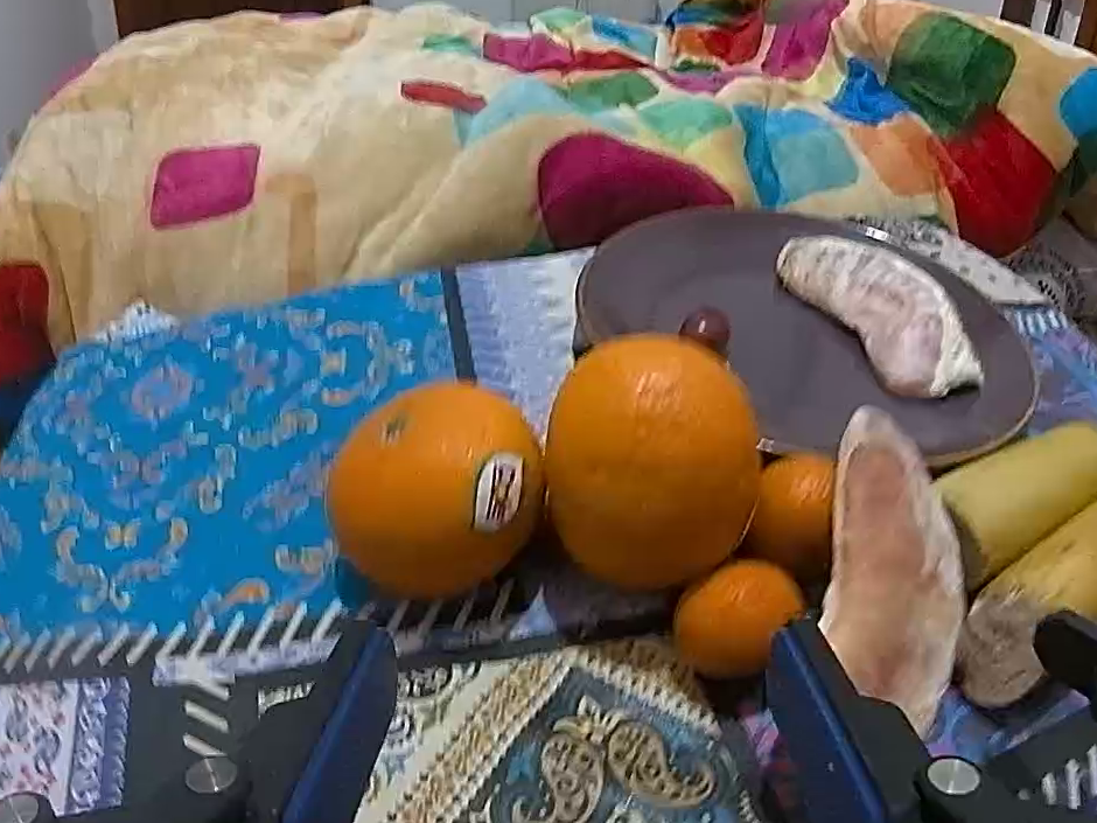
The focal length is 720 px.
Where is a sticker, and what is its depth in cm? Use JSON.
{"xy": [501, 480], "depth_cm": 17.4}
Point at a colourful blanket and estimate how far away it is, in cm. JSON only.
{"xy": [242, 158], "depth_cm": 48.7}
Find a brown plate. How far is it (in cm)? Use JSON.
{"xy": [805, 369], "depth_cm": 27.5}
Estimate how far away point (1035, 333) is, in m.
0.317
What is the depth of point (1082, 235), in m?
0.667
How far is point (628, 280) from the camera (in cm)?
30.2
